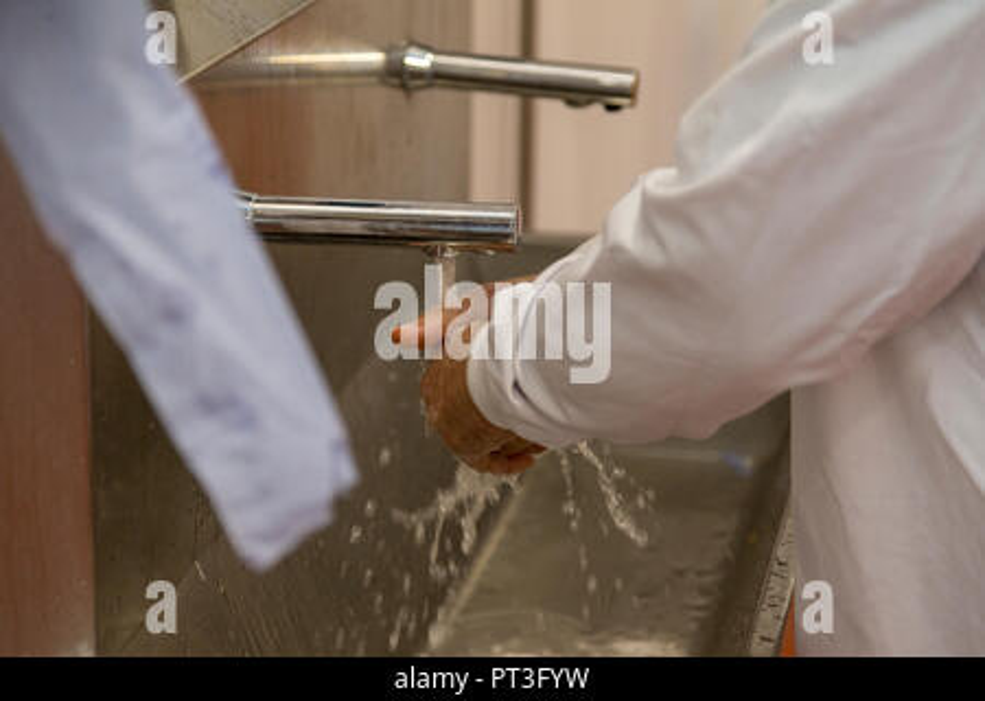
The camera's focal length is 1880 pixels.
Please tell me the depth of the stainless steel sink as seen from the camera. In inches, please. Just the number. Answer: 47.4
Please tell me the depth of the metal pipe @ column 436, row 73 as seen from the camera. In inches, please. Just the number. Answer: 52.2
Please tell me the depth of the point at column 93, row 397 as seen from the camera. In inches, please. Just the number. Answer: 35.4
